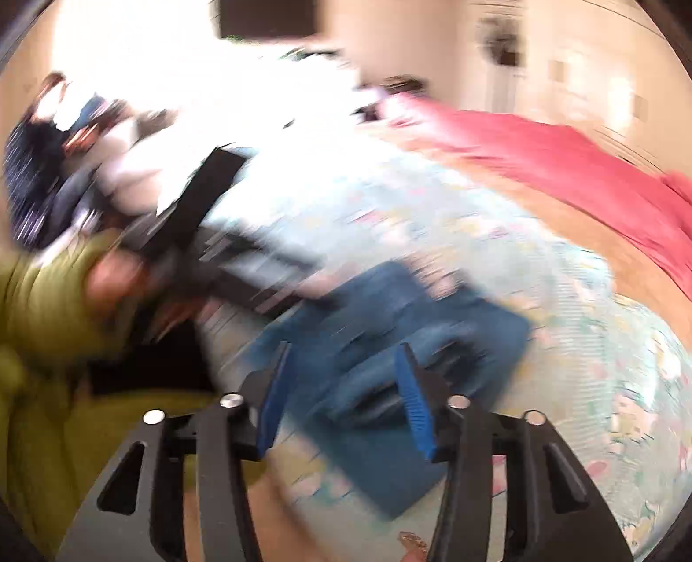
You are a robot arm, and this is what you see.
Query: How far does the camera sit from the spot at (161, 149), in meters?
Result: 1.072
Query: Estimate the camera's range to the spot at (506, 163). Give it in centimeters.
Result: 61.3
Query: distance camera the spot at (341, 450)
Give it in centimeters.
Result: 17.8
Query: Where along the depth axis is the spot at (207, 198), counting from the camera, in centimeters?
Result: 14.6
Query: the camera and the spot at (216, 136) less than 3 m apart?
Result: Yes
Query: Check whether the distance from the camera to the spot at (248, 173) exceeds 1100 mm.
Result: No
